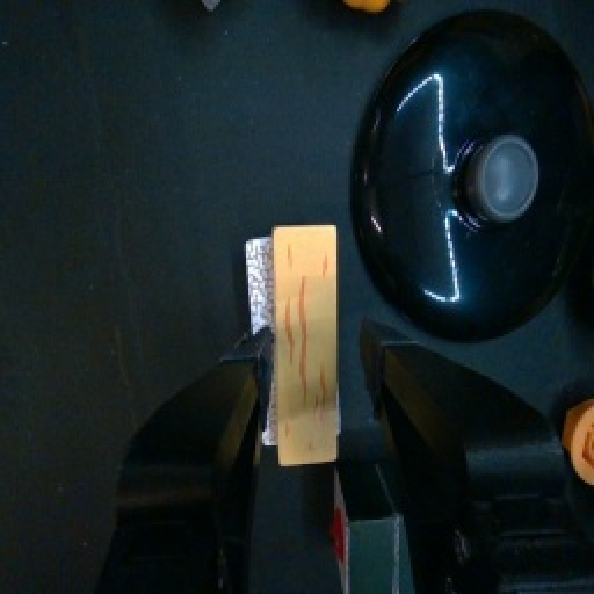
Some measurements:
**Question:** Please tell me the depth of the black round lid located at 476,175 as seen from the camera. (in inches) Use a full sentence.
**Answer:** The black round lid located at 476,175 sits 6.1 in from the camera.

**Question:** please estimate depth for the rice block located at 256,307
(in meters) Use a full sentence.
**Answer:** From the lens, the rice block located at 256,307 is about 0.163 m away.

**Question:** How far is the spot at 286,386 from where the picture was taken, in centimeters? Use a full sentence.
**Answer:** The z-distance from the camera to the spot at 286,386 is 15.1 cm.

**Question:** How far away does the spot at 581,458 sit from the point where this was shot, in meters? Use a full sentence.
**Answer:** In this image, the depth of the spot at 581,458 is roughly 0.186 m.

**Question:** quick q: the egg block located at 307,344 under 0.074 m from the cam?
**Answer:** No.

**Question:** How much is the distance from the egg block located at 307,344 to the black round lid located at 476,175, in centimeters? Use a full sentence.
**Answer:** The segment joining the egg block located at 307,344 and the black round lid located at 476,175 has a length of 9.1 cm.

